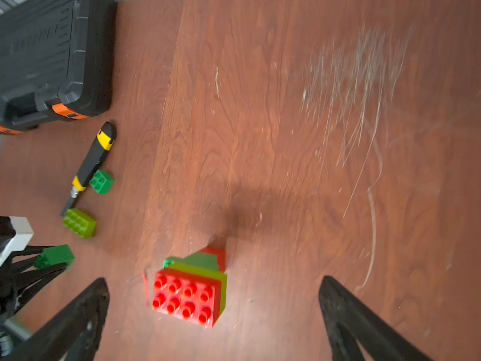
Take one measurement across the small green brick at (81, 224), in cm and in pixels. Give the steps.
True size ≈ 6.7 cm
Endpoints: (65, 214), (93, 232)
Size in the image = √((93 − 65)² + (232 − 214)²) = 33 px
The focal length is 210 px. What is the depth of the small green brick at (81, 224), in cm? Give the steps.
Depth = focal length × true size / size in the image = 210 × 6.7 / 33 = 42.6 cm
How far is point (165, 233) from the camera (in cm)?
35.8
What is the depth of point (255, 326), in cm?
29.2
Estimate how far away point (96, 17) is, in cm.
41.0
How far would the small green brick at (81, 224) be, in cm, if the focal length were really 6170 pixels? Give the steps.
Depth = focal length × true size / size in the image = 6170 × 6.7 / 33 = 1252.7 cm
